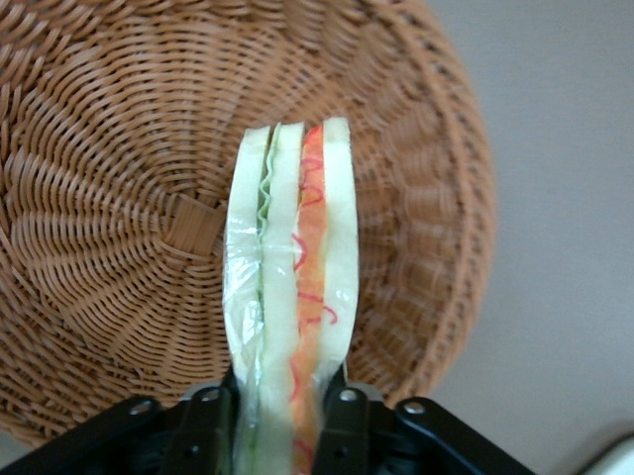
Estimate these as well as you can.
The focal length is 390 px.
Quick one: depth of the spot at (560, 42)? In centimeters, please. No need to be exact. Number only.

21

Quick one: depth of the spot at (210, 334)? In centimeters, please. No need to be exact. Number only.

24

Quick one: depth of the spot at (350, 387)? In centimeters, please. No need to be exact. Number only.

12

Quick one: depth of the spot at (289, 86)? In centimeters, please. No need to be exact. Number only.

20

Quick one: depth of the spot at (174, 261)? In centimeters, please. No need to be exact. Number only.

22

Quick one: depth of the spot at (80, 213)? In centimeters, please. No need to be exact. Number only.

21

